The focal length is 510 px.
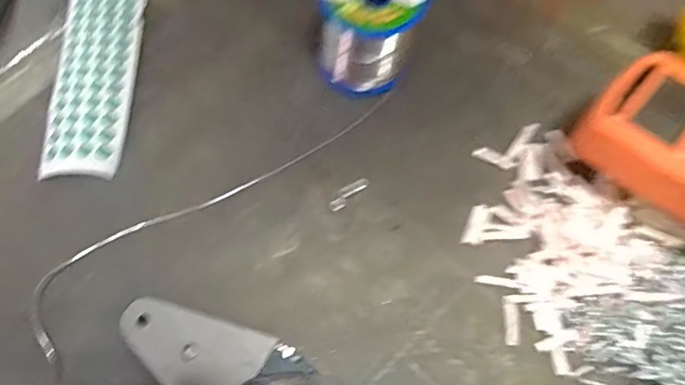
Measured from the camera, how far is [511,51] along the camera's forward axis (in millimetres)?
410

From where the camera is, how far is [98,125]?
34.5cm

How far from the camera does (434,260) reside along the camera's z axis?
1.105 feet

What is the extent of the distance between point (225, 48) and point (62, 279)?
8.10 inches

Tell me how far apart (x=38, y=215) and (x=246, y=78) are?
0.589 ft

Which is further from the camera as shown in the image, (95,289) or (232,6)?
(232,6)

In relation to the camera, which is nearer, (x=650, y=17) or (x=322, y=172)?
(x=322, y=172)

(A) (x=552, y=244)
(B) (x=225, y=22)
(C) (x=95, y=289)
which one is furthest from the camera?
(B) (x=225, y=22)

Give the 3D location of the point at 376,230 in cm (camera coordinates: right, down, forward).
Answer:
(2.0, 2.7, 34.3)

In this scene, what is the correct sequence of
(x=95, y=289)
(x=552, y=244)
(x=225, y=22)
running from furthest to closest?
1. (x=225, y=22)
2. (x=552, y=244)
3. (x=95, y=289)

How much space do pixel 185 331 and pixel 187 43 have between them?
21.5cm

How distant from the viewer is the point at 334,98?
399 millimetres

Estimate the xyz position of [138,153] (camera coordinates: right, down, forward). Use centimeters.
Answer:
(-14.5, -2.7, 34.8)

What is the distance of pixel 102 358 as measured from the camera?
0.944 ft

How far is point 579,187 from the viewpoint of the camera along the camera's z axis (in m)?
0.35

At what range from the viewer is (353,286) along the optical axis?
328 mm

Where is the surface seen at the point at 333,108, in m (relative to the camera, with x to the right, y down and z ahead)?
(-0.010, -0.062, 0.398)

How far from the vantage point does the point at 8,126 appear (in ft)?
1.15

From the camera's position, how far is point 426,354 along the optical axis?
0.31 meters

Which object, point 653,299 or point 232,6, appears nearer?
point 653,299

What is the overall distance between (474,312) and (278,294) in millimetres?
123

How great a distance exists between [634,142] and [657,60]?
0.05 meters

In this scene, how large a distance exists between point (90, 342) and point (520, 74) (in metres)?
0.35
